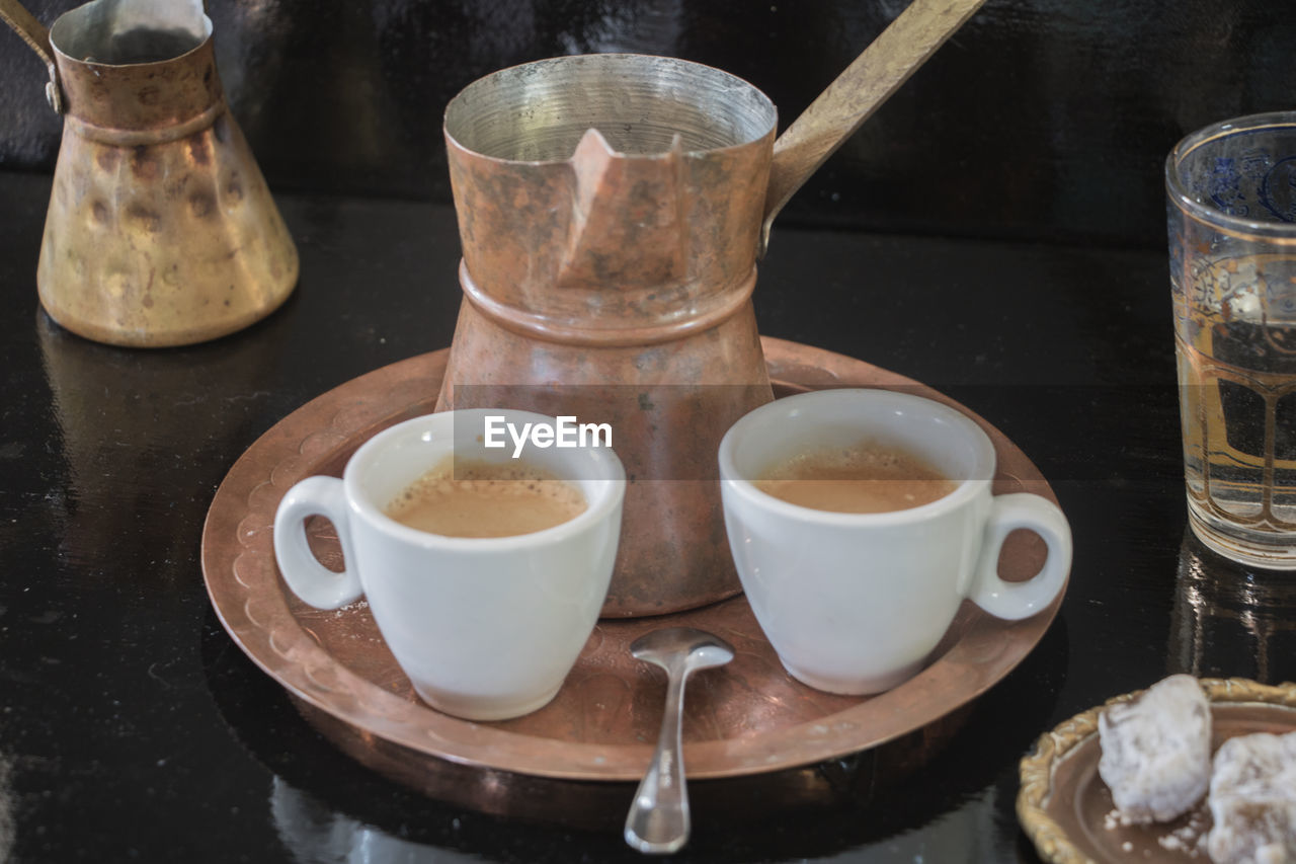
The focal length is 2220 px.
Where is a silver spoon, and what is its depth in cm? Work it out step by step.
Location: (667, 762)
Edge pixels: (652, 853), (685, 627)
Size in the image = √((685 - 652)² + (853 - 627)²) = 228 px
Physical size ≈ 5.4 cm
Distance from the camera = focal length · physical size / size in the image = 2220 · 5.4 / 228 = 52.6 cm
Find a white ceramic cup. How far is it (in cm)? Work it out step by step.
Location: (462, 583)
Edge pixels: (286, 495), (596, 620)
Size in the image = √((596 - 286)² + (620 - 495)²) = 334 px
Physical size ≈ 8.2 cm
Distance from the camera = focal length · physical size / size in the image = 2220 · 8.2 / 334 = 54.5 cm
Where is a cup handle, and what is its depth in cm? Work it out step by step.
Location: (300, 550)
Edge pixels: (305, 479), (325, 608)
Size in the image = √((325 - 305)² + (608 - 479)²) = 131 px
Physical size ≈ 3.3 cm
Distance from the camera = focal length · physical size / size in the image = 2220 · 3.3 / 131 = 55.9 cm
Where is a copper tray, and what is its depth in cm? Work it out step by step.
Location: (604, 670)
Edge pixels: (209, 585), (1005, 670)
Size in the image = √((1005 - 209)² + (670 - 585)²) = 801 px
Physical size ≈ 20.5 cm
Distance from the camera = focal length · physical size / size in the image = 2220 · 20.5 / 801 = 56.8 cm
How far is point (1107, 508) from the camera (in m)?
0.661
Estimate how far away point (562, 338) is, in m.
0.568
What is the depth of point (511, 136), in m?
0.609
